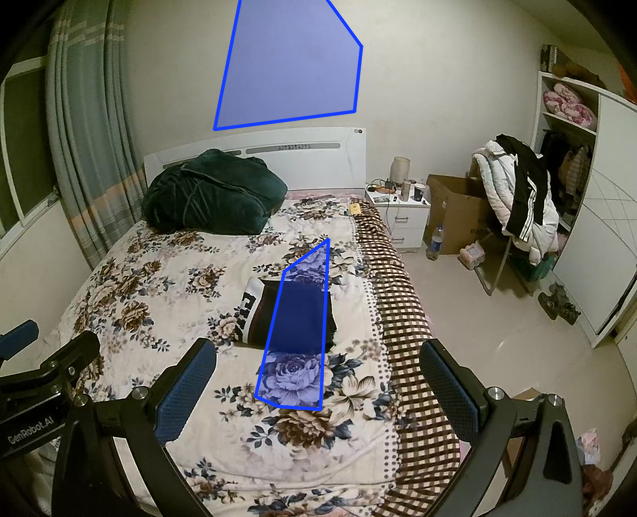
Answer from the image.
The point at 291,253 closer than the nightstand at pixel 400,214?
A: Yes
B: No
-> A
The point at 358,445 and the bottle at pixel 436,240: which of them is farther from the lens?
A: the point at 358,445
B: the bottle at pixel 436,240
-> B
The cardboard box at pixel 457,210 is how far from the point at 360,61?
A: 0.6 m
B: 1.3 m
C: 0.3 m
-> B
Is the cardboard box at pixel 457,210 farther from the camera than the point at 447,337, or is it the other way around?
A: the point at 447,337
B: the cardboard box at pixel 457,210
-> B
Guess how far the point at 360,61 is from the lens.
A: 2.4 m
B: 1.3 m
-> B
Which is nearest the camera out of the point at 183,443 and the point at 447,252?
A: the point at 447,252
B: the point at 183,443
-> B
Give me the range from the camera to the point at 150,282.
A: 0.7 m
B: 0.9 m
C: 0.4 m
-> B
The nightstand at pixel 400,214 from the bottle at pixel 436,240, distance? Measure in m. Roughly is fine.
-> 0.4 m
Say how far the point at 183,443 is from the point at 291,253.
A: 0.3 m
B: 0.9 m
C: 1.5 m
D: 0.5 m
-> B
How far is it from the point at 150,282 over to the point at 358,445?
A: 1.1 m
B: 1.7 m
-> A
